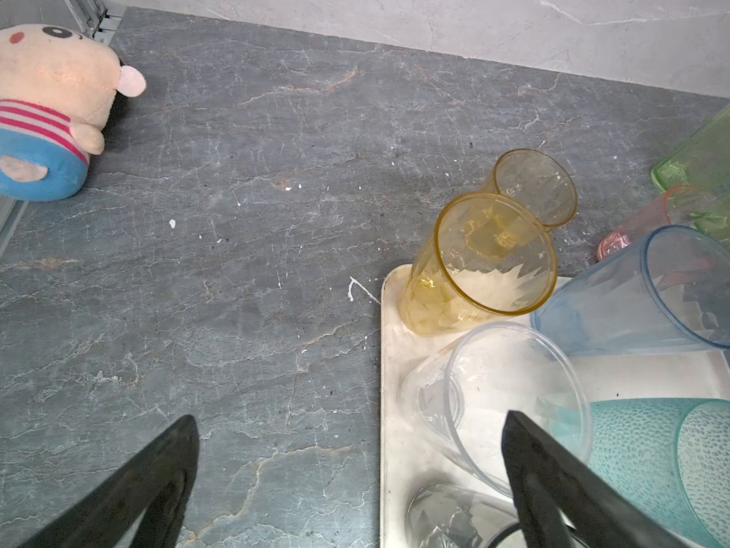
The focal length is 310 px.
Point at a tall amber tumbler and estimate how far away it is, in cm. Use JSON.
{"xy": [527, 177], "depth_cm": 32.2}
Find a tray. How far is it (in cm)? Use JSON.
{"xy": [694, 373], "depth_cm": 33.6}
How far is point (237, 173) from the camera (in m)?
0.366
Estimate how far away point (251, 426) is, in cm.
27.1
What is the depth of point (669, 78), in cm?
53.4
